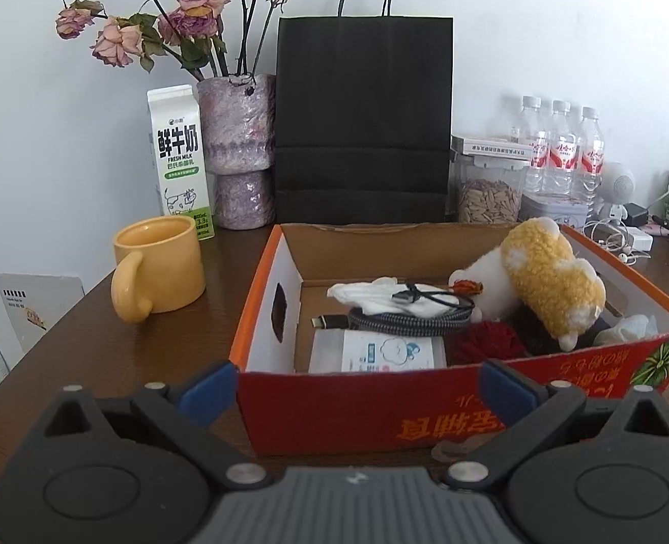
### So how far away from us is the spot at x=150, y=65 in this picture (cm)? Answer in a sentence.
It's about 43.7 cm away.

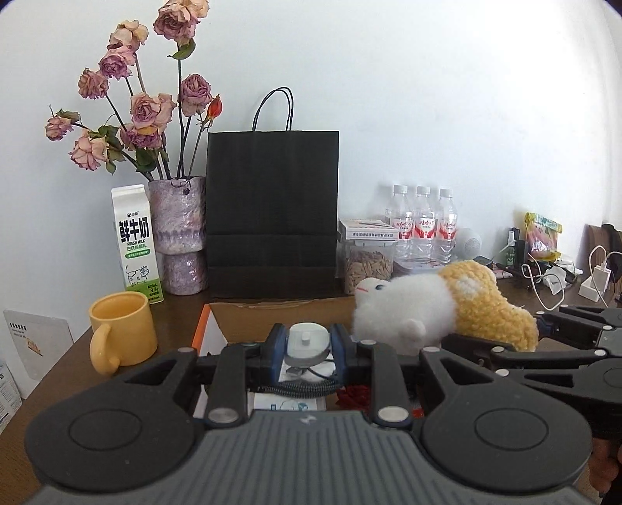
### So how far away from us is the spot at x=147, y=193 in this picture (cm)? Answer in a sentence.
It's about 50.2 cm away.

